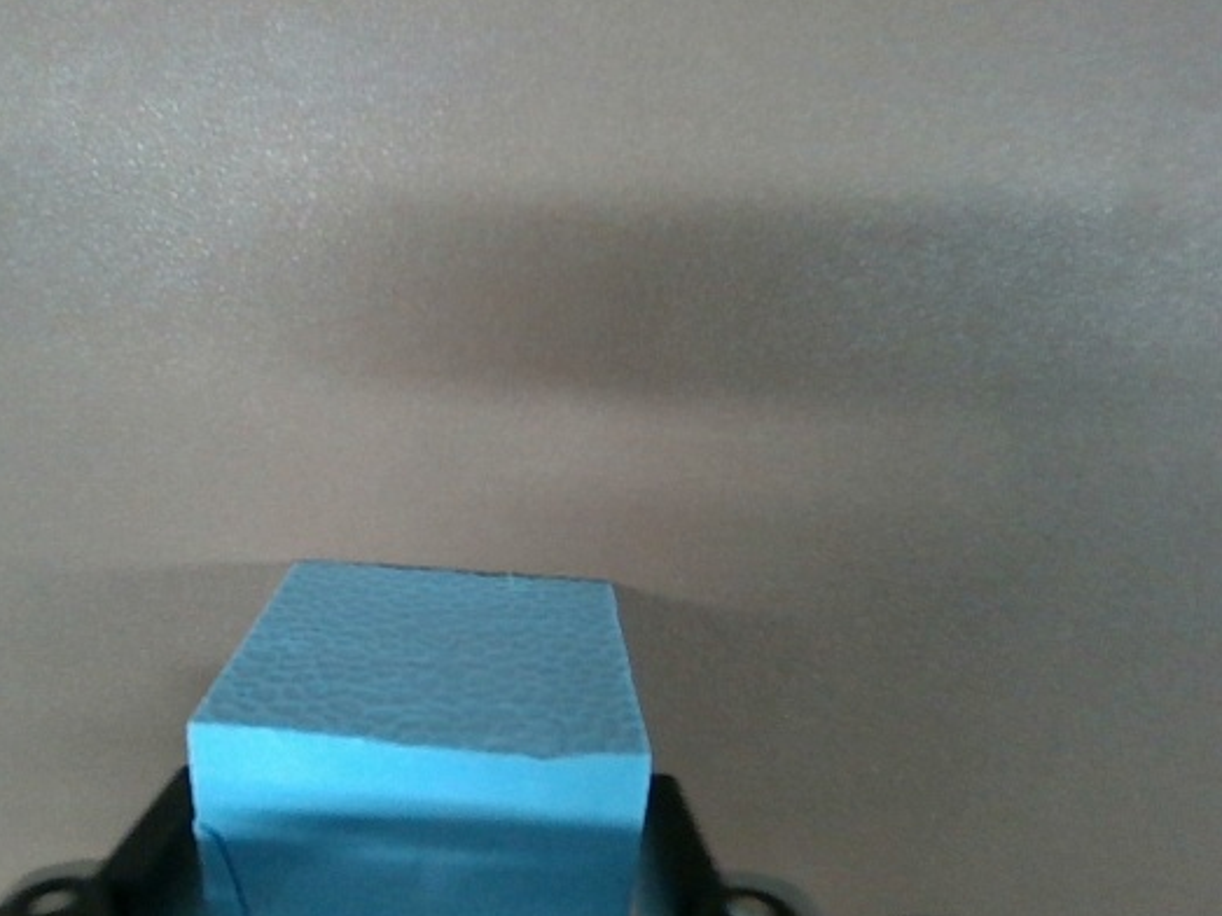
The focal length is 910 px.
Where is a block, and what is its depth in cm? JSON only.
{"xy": [417, 746], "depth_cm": 11.2}
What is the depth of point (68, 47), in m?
0.144
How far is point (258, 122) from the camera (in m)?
0.147
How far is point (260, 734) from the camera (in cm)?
11.1
